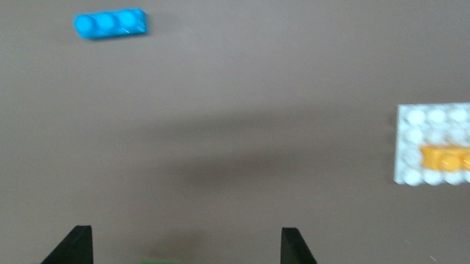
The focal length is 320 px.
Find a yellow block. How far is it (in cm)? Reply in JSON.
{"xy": [448, 158], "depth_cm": 47.5}
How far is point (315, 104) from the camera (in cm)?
50.6
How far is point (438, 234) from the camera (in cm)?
53.6
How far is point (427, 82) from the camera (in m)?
0.496
